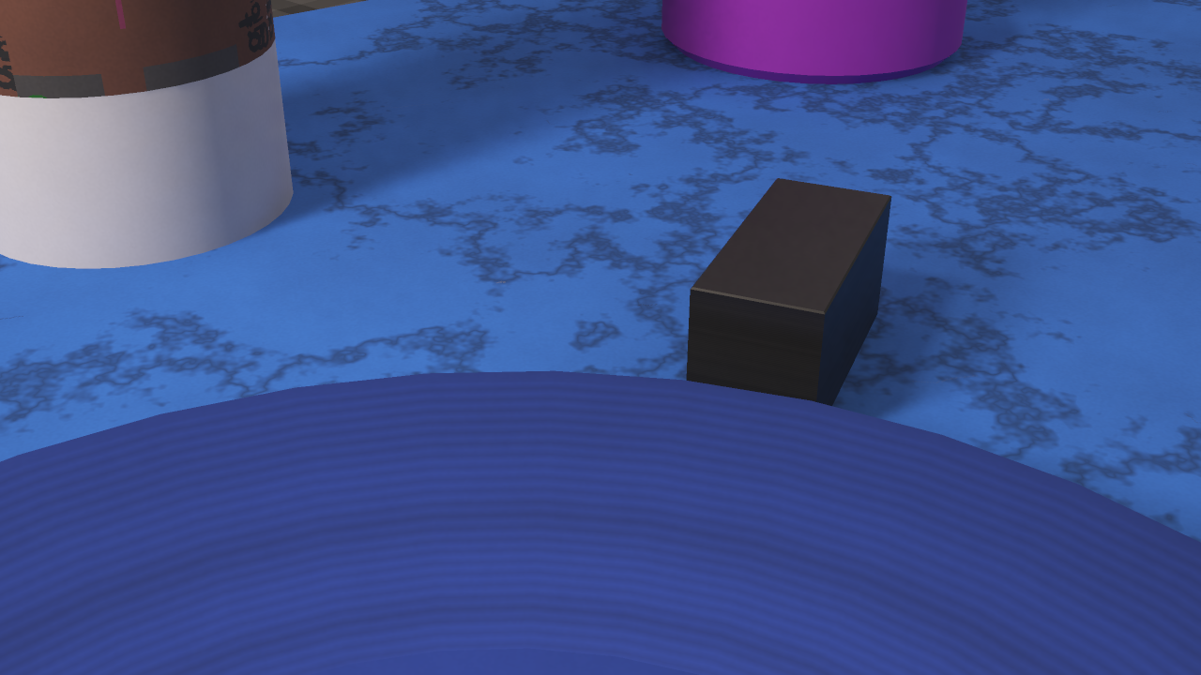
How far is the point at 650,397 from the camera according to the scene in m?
0.22

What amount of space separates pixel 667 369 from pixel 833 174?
112 millimetres

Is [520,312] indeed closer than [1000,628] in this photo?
No

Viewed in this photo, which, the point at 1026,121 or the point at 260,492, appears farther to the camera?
the point at 1026,121

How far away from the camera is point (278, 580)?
0.19 meters

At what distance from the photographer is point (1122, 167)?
35.3 cm

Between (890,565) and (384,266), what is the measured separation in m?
0.15

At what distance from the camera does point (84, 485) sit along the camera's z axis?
197 mm

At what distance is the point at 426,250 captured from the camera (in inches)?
12.06

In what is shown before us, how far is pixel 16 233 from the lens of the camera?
29.7 cm

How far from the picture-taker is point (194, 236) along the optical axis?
30.2 centimetres

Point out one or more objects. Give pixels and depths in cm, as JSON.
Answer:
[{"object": "block", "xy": [791, 292], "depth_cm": 22.8}]

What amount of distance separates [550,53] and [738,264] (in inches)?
8.74

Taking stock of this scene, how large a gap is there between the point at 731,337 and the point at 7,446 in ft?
0.43

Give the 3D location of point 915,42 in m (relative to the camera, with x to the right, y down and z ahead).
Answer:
(0.098, -0.092, 0.410)

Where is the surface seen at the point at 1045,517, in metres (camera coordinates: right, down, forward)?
(0.064, 0.026, 0.191)

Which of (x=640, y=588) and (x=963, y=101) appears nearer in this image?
(x=640, y=588)

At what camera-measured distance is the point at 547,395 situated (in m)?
0.22
